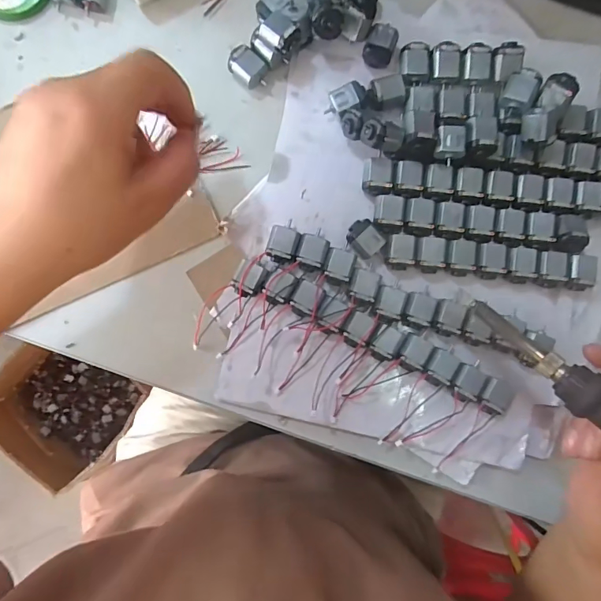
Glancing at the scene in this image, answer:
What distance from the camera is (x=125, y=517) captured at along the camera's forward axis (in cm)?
36.2

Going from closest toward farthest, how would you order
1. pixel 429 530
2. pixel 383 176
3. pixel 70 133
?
1. pixel 70 133
2. pixel 383 176
3. pixel 429 530

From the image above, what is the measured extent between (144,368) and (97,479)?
19.2 centimetres

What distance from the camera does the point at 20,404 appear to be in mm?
886

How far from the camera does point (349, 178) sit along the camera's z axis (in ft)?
0.974

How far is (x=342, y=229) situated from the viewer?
0.295 m

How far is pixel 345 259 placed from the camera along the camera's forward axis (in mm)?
286

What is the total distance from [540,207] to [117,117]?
0.253 metres

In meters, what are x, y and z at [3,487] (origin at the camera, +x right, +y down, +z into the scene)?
(-0.703, 0.442, 1.060)

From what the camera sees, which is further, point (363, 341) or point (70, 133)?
point (363, 341)

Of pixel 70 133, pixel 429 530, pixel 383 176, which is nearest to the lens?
pixel 70 133

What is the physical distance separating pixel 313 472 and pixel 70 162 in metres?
0.314

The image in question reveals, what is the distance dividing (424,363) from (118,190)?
0.203 metres

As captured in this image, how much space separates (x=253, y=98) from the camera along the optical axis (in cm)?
30.3

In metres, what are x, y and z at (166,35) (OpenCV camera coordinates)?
(-0.092, -0.181, 0.306)

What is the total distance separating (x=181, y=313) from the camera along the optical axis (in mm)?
313

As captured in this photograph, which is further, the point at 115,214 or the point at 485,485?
the point at 485,485

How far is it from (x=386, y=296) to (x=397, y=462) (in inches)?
4.52

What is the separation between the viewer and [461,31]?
0.298m

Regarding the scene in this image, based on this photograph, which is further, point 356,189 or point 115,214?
point 356,189

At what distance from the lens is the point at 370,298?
0.285m

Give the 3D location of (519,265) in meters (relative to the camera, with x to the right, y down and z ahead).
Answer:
(0.139, -0.022, 0.285)

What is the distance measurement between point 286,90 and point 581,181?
0.202 metres
